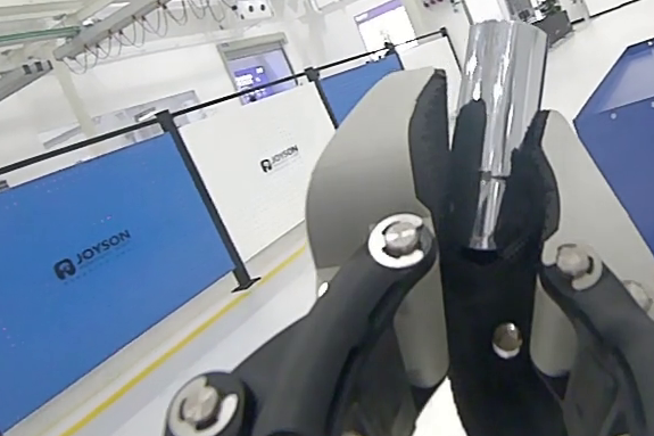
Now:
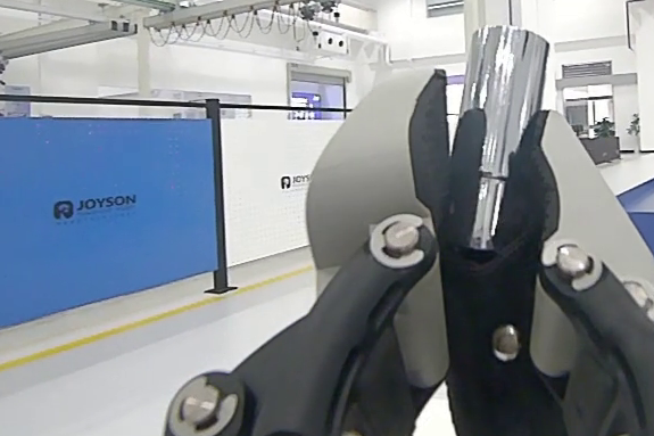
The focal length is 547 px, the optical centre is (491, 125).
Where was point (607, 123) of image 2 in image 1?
[551, 0]
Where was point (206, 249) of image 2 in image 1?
[218, 254]
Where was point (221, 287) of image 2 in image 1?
[245, 282]
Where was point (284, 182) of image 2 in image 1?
[265, 165]
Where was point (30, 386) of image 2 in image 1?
[108, 434]
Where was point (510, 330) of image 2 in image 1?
moved
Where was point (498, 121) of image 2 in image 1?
moved
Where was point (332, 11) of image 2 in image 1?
out of view
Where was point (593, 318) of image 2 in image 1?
on the gripper
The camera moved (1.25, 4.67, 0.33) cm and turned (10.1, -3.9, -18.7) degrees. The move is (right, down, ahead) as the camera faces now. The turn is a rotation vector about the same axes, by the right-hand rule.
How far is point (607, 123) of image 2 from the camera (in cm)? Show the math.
In image 1: (551, 0)
Lens distortion: small
Corrected for the turn = (551, 0) rotated by (-10.1, 3.9, 18.7) degrees = (608, 127)
Parallax in y = 127 - 123 = 4 px, too small to triangulate
Estimated depth ≈ 771.8 cm
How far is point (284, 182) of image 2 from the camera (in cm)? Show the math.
In image 1: (265, 165)
Lens distortion: small
Corrected for the turn = (265, 165) rotated by (-10.1, 3.9, 18.7) degrees = (287, 191)
Parallax in y = 191 - 182 = 9 px, too small to triangulate
Estimated depth ≈ 385.0 cm
